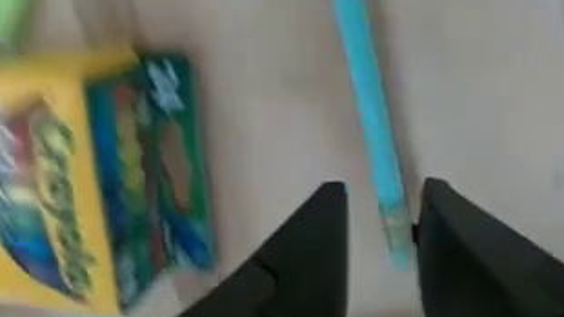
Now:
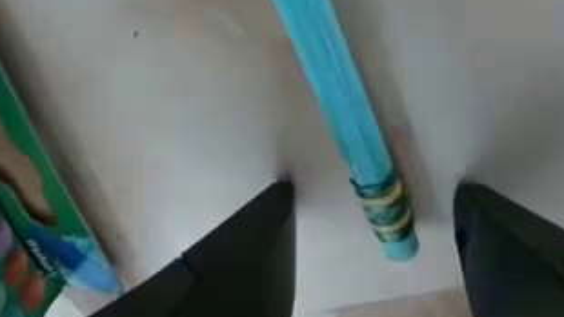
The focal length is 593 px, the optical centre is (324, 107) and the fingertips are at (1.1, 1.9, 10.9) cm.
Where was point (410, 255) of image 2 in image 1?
[407, 271]
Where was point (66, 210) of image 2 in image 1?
[199, 203]
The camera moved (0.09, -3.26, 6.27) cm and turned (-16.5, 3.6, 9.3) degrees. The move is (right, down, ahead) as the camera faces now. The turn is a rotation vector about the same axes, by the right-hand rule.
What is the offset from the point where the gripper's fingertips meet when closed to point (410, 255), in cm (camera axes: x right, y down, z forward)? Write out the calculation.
Match in image 1: (407, 271)
Lens distortion: small
Corrected for the turn = (407, 271) rotated by (16.5, -3.6, -9.3) degrees = (378, 85)
Disparity in y = 85 − 255 = -170 px
Pixels from centre = 85 − 107 = -22 px
Depth = (focal length × move down − pixels from centre × move ahead) / disparity = (593 × (-3.26) − (-22) × 6.27) / (-170) = (-1933.18 − (-137.94)) / (-170) = -1795.24 / (-170) = 10.6 cm
Right of the camera = (x − centre x) × depth / focal length = (410 − 324) × 10.6 / 593 = 1.5 cm
Down from the camera = (y − centre y) × depth / focal length = (255 − 107) × 10.6 / 593 = 2.6 cm
Offset = (right, down, depth) − fingertips = (1.5, 2.6, 10.6) − (1.1, 1.9, 10.9) = (0.4, 0.7, -0.3) cm
Between the fingers? yes
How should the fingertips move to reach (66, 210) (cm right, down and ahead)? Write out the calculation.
Match in image 1: (199, 203)
Lens distortion: small
Corrected for the turn = (199, 203) rotated by (16.5, -3.6, -9.3) degrees = (164, 54)
Disparity in y = 54 − 210 = -156 px
Pixels from centre = 54 − 107 = -53 px
Depth = (focal length × move down − pixels from centre × move ahead) / disparity = (593 × (-3.26) − (-53) × 6.27) / (-156) = (-1933.18 − (-332.31)) / (-156) = -1600.87 / (-156) = 10.3 cm
Right of the camera = (x − centre x) × depth / focal length = (66 − 324) × 10.3 / 593 = -4.5 cm
Down from the camera = (y − centre y) × depth / focal length = (210 − 107) × 10.3 / 593 = 1.8 cm
Offset = (right, down, depth) − fingertips = (-4.5, 1.8, 10.3) − (1.1, 1.9, 10.9) = (-5.6, -0.1, -0.6) cm
Between the fingers? no
